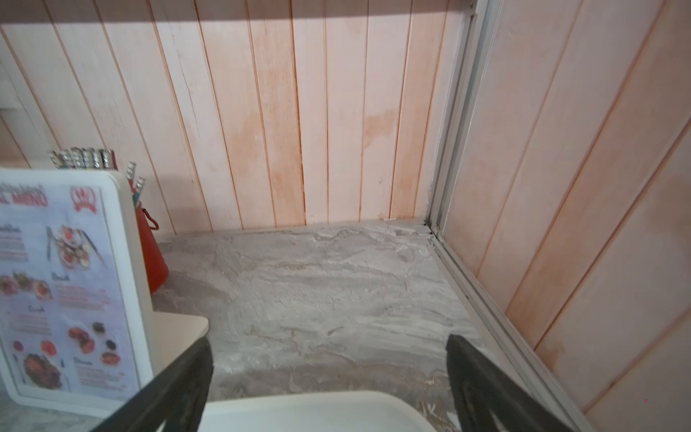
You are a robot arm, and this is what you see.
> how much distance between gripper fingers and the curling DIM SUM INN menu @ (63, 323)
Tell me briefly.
Looks like 11.1 in.
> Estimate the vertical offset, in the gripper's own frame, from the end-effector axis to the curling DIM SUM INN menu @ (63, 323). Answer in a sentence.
Move the gripper 3.8 in down.
